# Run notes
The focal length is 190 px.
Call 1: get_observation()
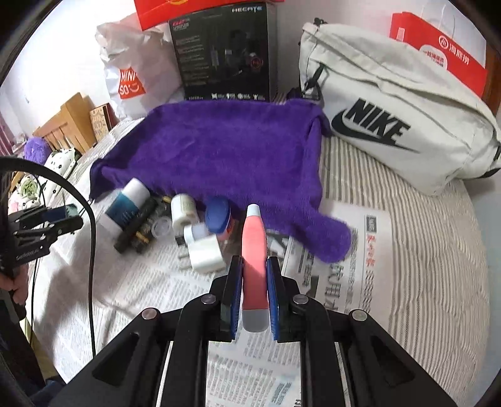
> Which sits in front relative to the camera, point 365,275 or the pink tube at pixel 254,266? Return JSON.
{"estimate": "pink tube at pixel 254,266"}
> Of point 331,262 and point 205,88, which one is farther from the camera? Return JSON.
{"estimate": "point 205,88"}
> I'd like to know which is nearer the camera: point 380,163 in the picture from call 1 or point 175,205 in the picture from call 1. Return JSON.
{"estimate": "point 175,205 in the picture from call 1"}
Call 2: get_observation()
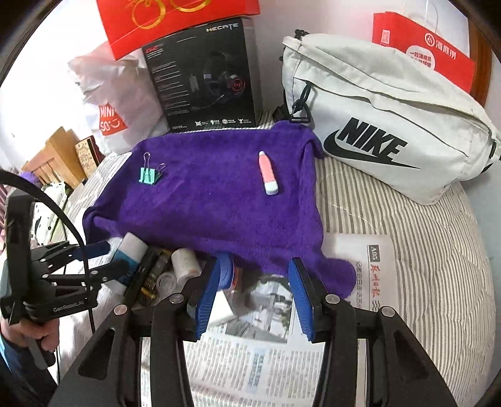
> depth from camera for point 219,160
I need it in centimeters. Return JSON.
{"estimate_cm": 30.8}
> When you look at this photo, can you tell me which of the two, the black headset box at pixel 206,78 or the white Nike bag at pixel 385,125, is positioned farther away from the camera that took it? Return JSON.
{"estimate": "black headset box"}
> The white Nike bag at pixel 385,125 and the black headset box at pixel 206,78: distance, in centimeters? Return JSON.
{"estimate_cm": 31.2}
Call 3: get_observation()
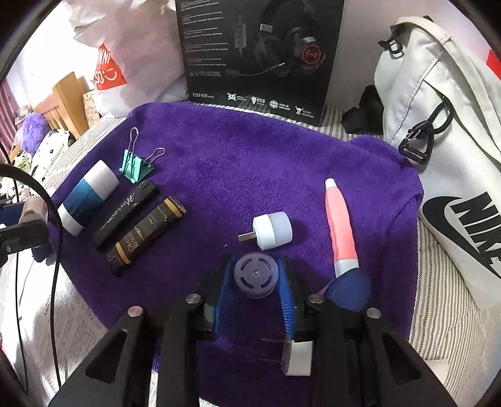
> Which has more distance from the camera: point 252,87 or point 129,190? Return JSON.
{"estimate": "point 252,87"}
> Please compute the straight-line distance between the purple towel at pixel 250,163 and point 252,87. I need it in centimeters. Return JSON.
{"estimate_cm": 12.5}
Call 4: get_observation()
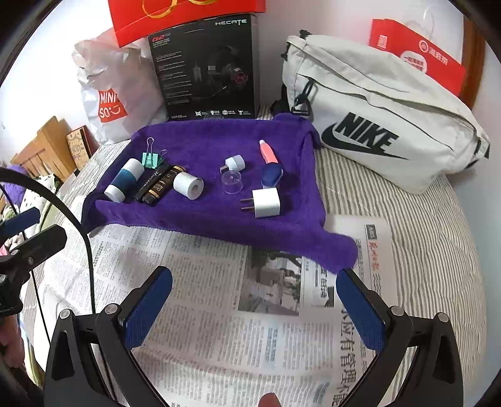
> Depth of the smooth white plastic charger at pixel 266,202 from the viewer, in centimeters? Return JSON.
{"estimate_cm": 21.0}
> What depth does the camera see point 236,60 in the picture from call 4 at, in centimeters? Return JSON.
{"estimate_cm": 27.3}
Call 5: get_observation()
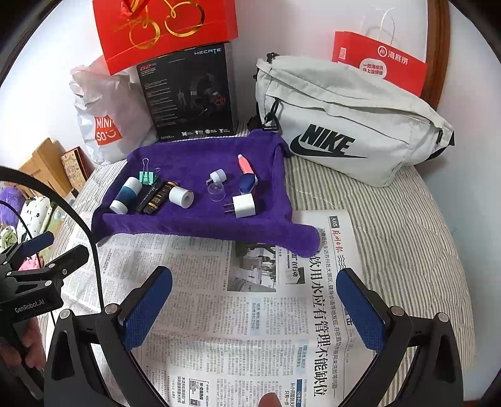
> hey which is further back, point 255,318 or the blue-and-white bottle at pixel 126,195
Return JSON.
{"estimate": "blue-and-white bottle at pixel 126,195"}
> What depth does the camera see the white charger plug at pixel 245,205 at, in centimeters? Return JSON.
{"estimate_cm": 26.8}
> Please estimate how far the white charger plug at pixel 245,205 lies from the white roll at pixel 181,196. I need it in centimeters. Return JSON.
{"estimate_cm": 10.1}
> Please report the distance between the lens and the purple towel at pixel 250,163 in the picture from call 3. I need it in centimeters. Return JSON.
{"estimate_cm": 17.9}
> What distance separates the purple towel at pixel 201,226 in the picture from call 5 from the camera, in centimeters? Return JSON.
{"estimate_cm": 24.8}
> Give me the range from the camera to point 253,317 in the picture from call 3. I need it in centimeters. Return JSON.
{"estimate_cm": 11.0}
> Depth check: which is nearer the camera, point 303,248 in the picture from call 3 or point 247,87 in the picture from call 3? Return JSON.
{"estimate": "point 303,248 in the picture from call 3"}
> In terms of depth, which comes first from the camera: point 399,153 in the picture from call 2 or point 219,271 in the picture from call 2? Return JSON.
{"estimate": "point 219,271 in the picture from call 2"}
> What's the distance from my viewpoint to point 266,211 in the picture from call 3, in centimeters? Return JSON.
{"estimate_cm": 15.1}
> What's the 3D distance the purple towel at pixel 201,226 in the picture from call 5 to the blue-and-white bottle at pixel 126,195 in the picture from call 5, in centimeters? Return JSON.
{"estimate_cm": 17.6}
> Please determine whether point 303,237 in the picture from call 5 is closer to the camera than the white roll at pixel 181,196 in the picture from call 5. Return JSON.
{"estimate": true}
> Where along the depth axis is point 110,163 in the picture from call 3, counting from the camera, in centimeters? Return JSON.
{"estimate_cm": 17.8}
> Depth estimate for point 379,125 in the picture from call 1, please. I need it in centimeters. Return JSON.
{"estimate_cm": 20.2}
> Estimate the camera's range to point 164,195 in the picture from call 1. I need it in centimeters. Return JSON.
{"estimate_cm": 21.9}
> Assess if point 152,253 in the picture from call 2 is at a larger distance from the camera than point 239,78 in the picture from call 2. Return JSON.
{"estimate": false}
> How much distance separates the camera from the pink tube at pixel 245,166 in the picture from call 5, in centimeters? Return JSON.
{"estimate_cm": 34.3}
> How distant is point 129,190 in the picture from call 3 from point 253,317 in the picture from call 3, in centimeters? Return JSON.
{"estimate_cm": 16.3}
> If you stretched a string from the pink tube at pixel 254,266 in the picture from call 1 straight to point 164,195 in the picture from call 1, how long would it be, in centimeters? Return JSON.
{"estimate_cm": 16.3}
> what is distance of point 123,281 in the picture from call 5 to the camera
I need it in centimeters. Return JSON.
{"estimate_cm": 22.7}
